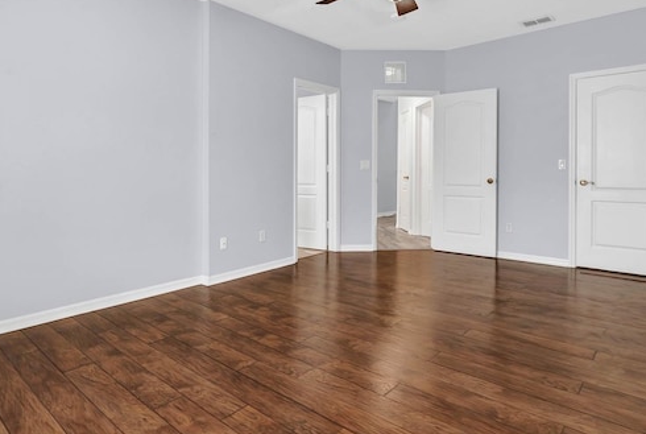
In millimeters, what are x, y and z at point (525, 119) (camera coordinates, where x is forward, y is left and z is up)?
(5291, -2470, 1211)

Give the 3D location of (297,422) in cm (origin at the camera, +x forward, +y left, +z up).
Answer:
(191, 12, -90)

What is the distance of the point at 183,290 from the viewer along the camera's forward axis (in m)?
3.88

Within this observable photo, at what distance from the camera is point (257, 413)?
6.45 feet

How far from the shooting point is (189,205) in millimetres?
3931

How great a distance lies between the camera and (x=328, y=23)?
14.9 ft

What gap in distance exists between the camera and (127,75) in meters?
3.34

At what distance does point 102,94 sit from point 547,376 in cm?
355

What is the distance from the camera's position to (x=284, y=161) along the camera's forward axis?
15.8 feet

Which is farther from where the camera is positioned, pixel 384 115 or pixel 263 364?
pixel 384 115

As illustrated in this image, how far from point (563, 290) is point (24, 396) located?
4.23 meters

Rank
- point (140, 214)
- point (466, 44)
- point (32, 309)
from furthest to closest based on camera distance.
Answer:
point (466, 44) > point (140, 214) > point (32, 309)

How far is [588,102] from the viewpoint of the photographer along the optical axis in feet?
15.9

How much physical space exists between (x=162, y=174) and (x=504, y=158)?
13.7ft

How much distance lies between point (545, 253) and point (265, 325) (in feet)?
12.4

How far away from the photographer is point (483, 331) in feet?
9.92

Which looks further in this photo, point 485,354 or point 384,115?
point 384,115

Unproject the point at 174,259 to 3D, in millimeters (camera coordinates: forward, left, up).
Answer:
(3853, 1380, -386)

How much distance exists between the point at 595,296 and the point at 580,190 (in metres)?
1.54

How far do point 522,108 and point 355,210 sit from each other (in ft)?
7.95

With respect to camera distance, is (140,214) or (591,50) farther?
(591,50)

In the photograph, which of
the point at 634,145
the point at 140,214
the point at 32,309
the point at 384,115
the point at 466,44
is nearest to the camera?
the point at 32,309

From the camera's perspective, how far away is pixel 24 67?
2.76 meters
